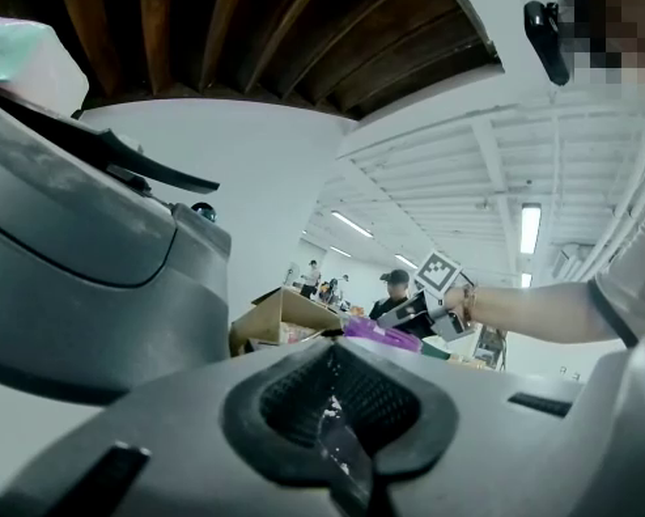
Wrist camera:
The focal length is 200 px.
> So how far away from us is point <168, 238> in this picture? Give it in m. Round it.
0.11m
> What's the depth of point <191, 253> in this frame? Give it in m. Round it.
0.13m
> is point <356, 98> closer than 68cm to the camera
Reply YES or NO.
NO
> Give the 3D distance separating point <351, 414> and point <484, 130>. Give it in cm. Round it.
180cm
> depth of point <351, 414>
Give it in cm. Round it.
9cm
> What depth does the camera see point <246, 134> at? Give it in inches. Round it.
44in
